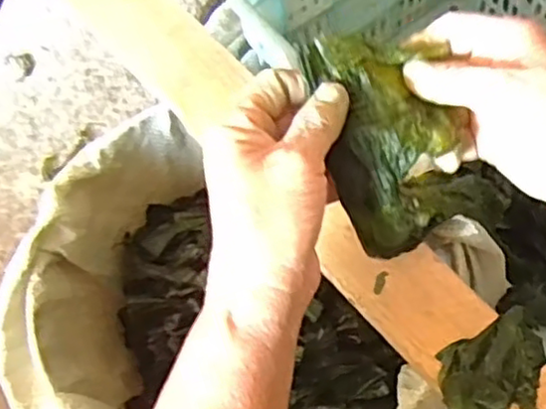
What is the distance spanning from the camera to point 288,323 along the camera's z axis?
291mm

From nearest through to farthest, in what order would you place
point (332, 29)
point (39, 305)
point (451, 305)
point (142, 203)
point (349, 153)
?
point (349, 153) → point (451, 305) → point (39, 305) → point (142, 203) → point (332, 29)

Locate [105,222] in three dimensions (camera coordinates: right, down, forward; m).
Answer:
(-0.127, 0.015, 0.545)

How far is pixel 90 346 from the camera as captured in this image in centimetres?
51.0

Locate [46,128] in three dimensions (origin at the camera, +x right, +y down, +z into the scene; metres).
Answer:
(-0.204, -0.067, 0.662)

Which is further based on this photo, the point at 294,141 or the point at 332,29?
the point at 332,29

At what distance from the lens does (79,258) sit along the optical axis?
0.52 metres

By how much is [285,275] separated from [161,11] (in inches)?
11.31

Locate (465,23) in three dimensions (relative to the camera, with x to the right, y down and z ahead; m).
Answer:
(0.100, -0.093, 0.351)

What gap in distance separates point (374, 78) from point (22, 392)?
1.013 ft

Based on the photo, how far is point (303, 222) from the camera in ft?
0.96

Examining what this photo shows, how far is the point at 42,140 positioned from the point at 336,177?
398 mm

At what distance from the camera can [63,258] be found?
49.6 centimetres

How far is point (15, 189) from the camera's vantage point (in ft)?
2.11

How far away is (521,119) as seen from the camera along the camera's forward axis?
0.32 meters

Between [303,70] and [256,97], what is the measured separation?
0.03 meters

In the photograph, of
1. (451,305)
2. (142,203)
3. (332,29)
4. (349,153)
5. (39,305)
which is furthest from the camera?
(332,29)

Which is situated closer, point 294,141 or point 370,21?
point 294,141

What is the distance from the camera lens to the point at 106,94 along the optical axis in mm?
666

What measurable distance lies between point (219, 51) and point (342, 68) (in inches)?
6.76

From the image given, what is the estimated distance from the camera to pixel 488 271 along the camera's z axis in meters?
0.47

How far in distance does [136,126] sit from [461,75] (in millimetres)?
265

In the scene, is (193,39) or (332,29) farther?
(332,29)
